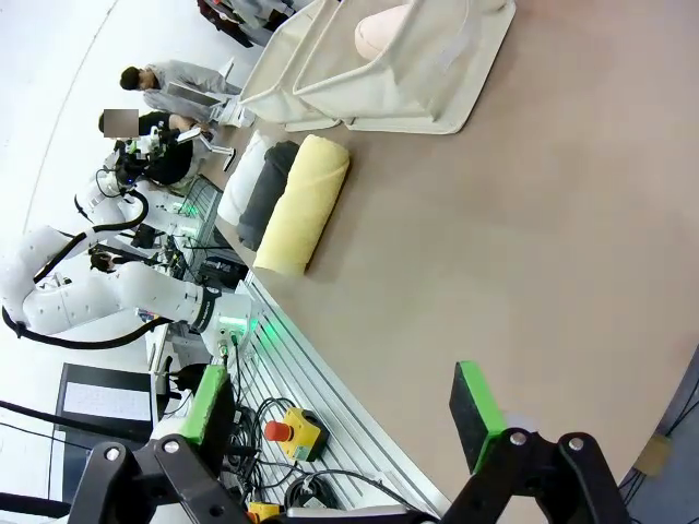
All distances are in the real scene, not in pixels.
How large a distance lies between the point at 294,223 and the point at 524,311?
0.361 meters

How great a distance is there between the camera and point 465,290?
1.184 ft

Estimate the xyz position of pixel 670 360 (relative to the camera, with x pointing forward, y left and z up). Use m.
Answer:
(0.197, -0.213, -0.061)

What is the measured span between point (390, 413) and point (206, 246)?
1.857 meters

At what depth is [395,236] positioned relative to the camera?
0.463 meters

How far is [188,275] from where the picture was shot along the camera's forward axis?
6.591ft

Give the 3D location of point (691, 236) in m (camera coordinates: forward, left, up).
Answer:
(0.203, -0.239, 0.023)

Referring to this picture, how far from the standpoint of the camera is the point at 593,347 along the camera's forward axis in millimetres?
248

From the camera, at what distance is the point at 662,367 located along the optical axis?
0.201 meters

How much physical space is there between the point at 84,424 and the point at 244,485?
42.3 cm

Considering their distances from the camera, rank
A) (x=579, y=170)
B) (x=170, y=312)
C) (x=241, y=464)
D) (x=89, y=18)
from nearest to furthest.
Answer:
(x=579, y=170) < (x=241, y=464) < (x=170, y=312) < (x=89, y=18)

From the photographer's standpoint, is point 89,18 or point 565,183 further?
point 89,18

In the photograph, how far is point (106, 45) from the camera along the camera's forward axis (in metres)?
3.717

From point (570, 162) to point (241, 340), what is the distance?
3.070 feet

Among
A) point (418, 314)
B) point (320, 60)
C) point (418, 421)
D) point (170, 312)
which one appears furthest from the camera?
point (170, 312)

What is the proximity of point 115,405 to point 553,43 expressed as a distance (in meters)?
1.409

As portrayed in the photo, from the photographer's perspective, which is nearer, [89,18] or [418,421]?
[418,421]

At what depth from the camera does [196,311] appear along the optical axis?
992 mm

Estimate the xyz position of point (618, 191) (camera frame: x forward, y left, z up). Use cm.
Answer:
(25.9, -21.2, 6.2)

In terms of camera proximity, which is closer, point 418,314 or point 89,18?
point 418,314

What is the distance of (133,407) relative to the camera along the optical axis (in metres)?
1.113

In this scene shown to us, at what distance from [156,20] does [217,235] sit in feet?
13.031

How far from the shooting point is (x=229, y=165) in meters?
2.032
